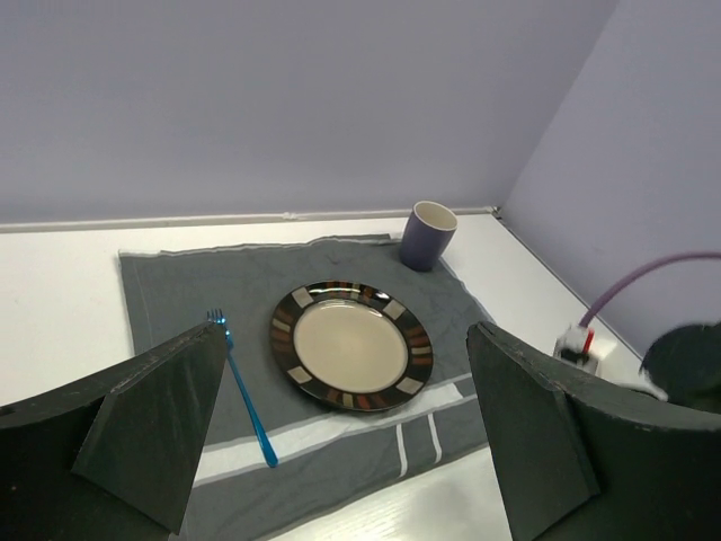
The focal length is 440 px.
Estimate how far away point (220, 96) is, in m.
0.616
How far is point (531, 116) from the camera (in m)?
0.909
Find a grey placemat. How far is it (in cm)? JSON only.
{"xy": [241, 498], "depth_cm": 41.7}
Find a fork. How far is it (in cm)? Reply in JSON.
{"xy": [268, 455], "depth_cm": 45.5}
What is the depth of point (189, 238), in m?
0.676
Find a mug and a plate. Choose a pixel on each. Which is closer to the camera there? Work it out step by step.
Mug: pixel (432, 224), depth ≈ 76.9 cm
Plate: pixel (349, 344), depth ≈ 59.5 cm
Comparison: 59.5 < 76.9
Closer to the camera: plate
